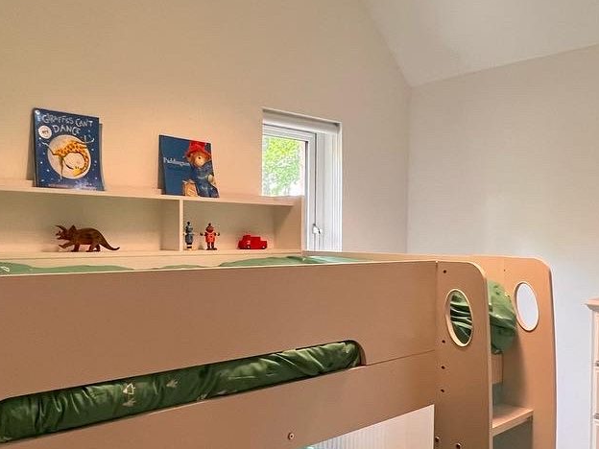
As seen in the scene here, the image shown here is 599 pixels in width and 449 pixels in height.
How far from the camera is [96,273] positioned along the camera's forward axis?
711 millimetres

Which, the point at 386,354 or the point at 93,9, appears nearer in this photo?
the point at 386,354

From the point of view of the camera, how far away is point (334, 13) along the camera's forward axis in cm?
293

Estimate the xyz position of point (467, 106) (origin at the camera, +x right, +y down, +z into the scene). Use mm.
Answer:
(917, -657, 3128)

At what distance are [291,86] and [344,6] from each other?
627 millimetres

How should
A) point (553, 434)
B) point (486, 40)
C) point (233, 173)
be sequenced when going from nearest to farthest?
point (553, 434) → point (233, 173) → point (486, 40)

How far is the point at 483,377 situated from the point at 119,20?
1830mm

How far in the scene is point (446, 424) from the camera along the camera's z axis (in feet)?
4.23

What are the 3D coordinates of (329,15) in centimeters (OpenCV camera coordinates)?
(14, -110, 290)

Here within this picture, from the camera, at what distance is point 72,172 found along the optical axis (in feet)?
6.22

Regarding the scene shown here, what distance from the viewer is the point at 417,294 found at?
1253 mm

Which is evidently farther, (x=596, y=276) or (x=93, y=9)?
(x=596, y=276)

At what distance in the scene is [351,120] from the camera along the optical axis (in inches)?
119

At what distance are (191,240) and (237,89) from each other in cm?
75

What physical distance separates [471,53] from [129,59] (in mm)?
1859

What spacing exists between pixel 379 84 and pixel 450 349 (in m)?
2.22

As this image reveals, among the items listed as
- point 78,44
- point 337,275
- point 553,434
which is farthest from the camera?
point 78,44

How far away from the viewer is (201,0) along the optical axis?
2349 mm

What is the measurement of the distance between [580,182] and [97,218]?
2.26 metres

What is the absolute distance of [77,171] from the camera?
1.91 meters

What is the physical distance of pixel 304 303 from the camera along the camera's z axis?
3.29 feet

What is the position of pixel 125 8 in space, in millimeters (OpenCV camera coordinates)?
(-711, -859, 2096)

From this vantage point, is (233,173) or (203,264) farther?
(233,173)
